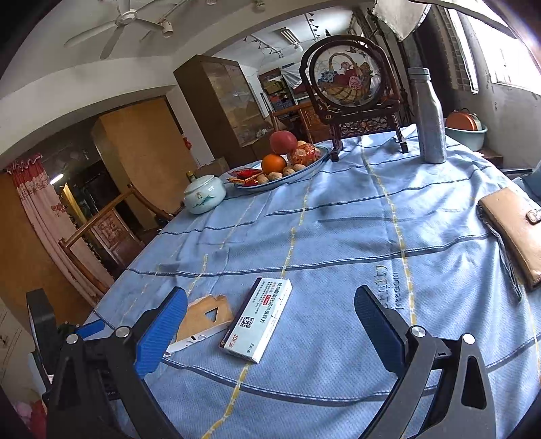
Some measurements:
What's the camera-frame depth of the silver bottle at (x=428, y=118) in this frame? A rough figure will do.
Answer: 12 inches
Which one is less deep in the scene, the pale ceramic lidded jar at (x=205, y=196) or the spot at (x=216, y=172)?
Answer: The pale ceramic lidded jar at (x=205, y=196)
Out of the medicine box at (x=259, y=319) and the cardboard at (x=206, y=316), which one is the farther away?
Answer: The cardboard
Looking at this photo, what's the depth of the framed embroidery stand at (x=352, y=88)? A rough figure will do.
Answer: 17 inches
